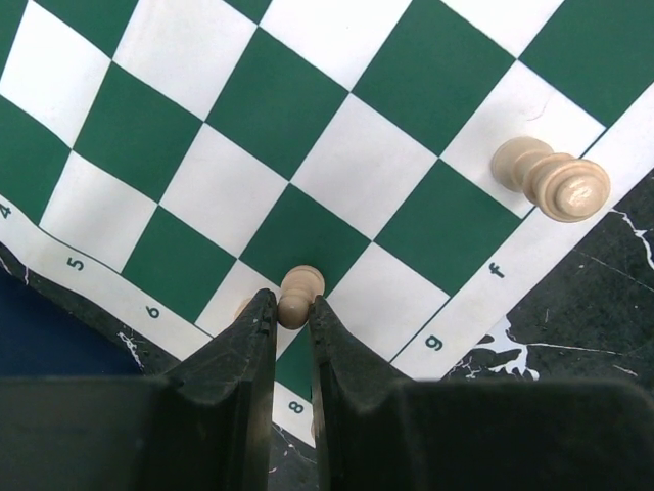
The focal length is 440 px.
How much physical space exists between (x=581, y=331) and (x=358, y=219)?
9.4 cm

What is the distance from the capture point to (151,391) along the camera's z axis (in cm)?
3.3

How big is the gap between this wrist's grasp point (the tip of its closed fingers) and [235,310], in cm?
3.9

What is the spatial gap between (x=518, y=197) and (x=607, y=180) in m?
0.047

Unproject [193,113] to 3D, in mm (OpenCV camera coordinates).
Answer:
(-47, -47, 153)

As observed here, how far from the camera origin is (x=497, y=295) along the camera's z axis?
166mm

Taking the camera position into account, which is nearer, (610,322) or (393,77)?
(393,77)

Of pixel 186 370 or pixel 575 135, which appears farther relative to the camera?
pixel 575 135

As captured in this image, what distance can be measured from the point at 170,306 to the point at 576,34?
0.172 m

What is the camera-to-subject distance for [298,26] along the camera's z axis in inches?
5.58

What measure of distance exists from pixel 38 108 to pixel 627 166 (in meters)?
0.207

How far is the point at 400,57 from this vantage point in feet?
0.469

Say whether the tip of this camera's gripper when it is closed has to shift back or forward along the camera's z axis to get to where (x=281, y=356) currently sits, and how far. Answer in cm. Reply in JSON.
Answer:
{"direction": "forward", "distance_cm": 3.4}

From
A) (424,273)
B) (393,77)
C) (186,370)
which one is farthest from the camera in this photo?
(424,273)

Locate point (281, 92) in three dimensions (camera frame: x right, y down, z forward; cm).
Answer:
(-1.6, -5.2, 14.9)

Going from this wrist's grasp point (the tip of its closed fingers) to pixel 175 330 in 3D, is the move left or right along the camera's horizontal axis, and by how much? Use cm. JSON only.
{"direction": "left", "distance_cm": 5.3}

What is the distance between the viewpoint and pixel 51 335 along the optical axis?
0.174 metres

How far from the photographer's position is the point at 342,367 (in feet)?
0.275

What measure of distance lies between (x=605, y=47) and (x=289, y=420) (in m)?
0.179

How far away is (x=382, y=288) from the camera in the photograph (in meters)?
0.170

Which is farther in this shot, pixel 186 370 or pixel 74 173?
pixel 74 173

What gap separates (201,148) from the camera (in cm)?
15.7

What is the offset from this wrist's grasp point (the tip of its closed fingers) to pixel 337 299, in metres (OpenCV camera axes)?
(0.016, 0.002, 0.024)

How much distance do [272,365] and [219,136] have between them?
0.085 metres

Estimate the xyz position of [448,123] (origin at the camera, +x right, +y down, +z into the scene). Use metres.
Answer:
(0.040, -0.040, 0.148)

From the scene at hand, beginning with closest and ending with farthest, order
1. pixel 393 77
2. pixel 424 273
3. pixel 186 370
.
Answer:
1. pixel 186 370
2. pixel 393 77
3. pixel 424 273

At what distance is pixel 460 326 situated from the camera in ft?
0.565
